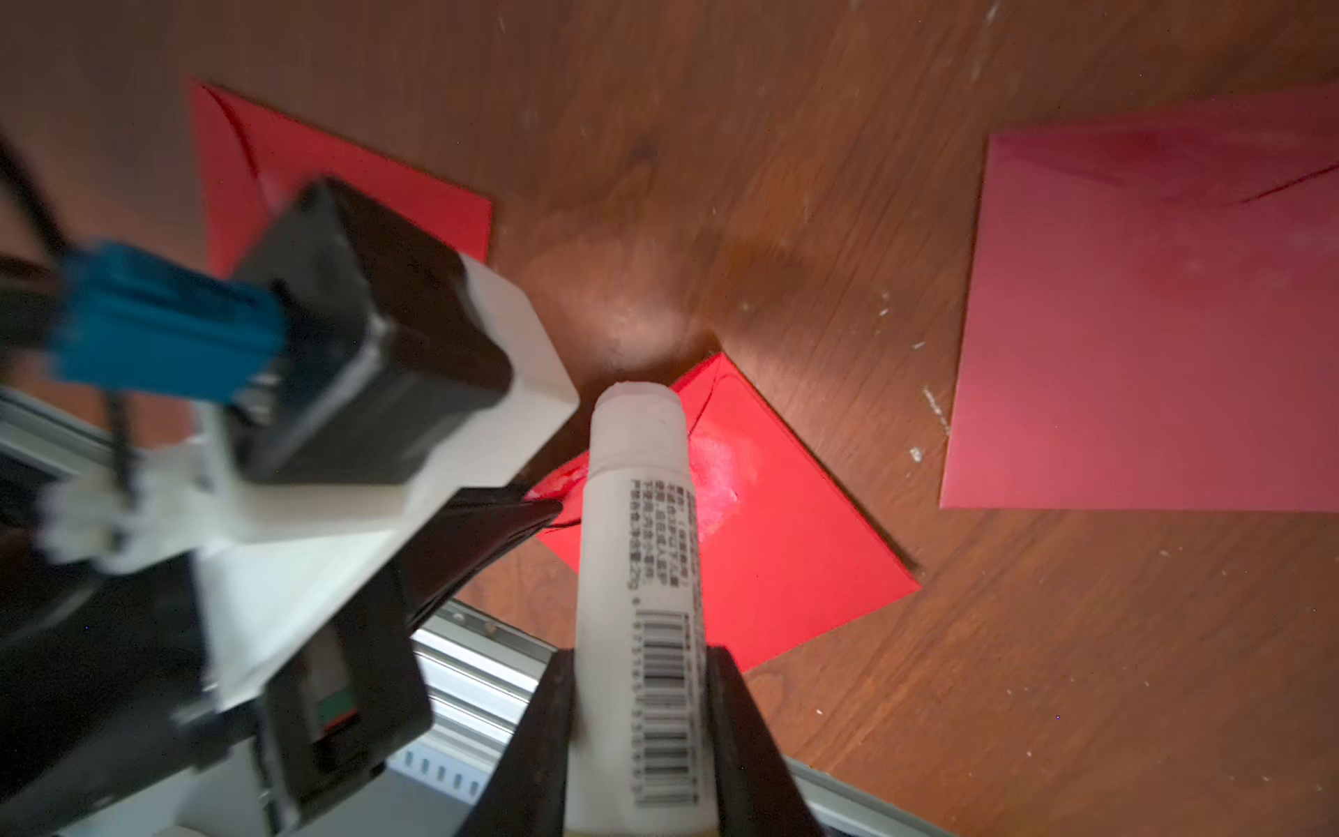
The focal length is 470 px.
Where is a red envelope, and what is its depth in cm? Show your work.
Position in the image: (1151, 367)
Edges: (1139, 115), (1139, 508)
Size in pixels = 508 - 115 = 393 px
True size ≈ 10.7 cm
Depth = focal length · true size / size in pixels = 470 · 10.7 / 393 = 12.8 cm
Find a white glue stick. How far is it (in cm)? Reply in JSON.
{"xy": [639, 751], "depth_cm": 6.8}
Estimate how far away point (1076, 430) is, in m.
0.143
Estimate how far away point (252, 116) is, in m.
0.155
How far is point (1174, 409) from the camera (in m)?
0.136
